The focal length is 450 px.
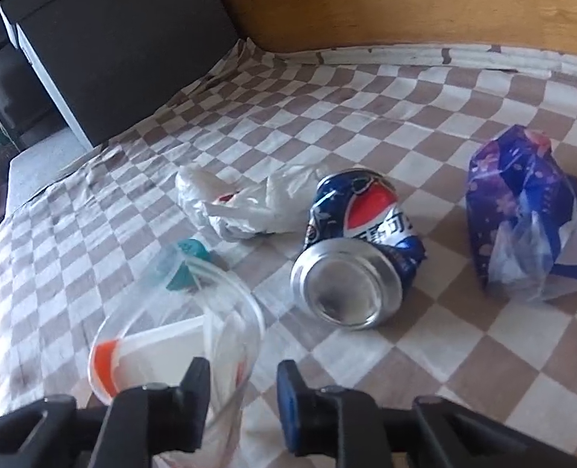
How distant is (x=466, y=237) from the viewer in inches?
11.42

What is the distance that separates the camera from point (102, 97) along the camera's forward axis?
0.718 metres

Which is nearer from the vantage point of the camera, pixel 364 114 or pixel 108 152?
pixel 364 114

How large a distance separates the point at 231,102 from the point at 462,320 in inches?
22.46

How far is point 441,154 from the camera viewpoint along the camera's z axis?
1.220ft

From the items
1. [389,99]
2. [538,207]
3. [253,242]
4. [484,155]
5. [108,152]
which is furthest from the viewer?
[108,152]

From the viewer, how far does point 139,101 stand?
0.758 m

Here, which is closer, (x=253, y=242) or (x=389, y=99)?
(x=253, y=242)

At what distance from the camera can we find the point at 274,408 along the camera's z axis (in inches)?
9.59

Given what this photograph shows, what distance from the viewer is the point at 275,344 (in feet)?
0.922

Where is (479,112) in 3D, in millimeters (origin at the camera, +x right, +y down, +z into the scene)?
(187, -119, 399)

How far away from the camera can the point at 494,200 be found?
274mm

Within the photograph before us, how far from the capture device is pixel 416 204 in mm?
336

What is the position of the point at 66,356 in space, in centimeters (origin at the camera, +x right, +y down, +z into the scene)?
(-19.1, 10.5, 34.5)

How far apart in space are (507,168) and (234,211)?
20.5 cm

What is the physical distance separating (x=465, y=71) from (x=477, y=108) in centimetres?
6.7

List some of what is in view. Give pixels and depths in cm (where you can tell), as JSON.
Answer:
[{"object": "purple wrapper", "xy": [524, 220], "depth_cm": 21.9}, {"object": "zip bag", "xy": [175, 341]}, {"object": "can", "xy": [363, 256], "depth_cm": 24.2}]

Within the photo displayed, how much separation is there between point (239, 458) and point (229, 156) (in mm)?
386
